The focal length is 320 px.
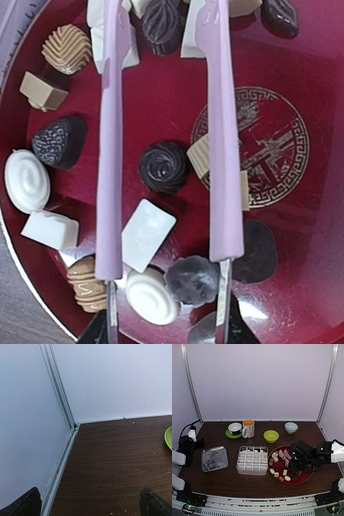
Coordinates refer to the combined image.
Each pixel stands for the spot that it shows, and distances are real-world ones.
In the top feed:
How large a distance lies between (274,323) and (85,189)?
0.143 meters

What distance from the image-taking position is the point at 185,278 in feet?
0.538

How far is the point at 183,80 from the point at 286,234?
10.9 cm

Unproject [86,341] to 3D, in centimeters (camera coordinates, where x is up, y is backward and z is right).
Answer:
(-4.4, -7.4, -2.2)

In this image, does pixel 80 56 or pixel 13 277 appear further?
pixel 13 277

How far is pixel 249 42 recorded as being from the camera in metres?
0.180

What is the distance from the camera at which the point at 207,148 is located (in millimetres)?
165

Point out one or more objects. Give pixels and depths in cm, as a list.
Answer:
- chocolate [164, 166]: 16.8 cm

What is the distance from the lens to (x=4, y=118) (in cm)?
17.3

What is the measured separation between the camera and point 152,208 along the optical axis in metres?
0.169

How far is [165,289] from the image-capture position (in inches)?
6.74

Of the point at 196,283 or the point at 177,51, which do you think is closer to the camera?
the point at 196,283

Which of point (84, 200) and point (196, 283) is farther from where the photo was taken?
point (84, 200)

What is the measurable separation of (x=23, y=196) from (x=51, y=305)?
0.066 m

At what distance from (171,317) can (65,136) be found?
0.119 meters

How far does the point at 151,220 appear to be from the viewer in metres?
0.168

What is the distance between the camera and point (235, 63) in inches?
7.13

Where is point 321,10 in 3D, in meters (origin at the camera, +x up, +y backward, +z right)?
(0.105, -0.177, 0.100)
